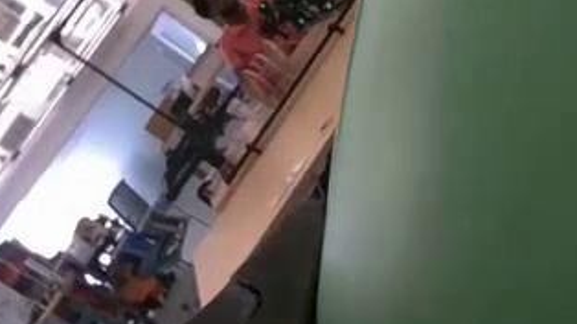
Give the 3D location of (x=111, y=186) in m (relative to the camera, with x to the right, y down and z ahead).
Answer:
(-1.283, 0.175, 4.352)

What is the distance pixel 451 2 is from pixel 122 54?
3.606 m

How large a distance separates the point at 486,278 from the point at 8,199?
183.02 inches

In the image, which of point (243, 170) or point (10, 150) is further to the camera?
point (10, 150)

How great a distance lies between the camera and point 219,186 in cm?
262.9

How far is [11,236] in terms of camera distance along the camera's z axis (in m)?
4.300

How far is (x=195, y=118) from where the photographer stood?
121.04 inches

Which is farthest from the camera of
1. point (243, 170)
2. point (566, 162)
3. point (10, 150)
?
point (10, 150)

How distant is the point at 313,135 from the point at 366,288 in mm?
1847

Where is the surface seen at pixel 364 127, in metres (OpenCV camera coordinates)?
(0.009, -0.004, 0.068)

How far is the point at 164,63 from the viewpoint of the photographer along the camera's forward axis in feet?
11.454

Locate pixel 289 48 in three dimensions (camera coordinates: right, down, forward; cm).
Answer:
(0.4, -54.9, 286.2)

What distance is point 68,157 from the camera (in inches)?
167.51

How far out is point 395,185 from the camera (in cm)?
6.3

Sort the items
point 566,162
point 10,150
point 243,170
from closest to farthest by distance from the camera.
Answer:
point 566,162
point 243,170
point 10,150

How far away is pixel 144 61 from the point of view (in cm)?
348.3

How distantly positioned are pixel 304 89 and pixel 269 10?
2.390 feet

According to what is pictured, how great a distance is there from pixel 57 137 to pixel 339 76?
110.39 inches

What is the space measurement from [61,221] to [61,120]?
0.739 m

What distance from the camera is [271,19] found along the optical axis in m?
2.956

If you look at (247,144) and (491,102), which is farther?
(247,144)

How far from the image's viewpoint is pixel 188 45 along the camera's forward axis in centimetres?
346.2

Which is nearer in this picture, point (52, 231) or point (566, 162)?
point (566, 162)
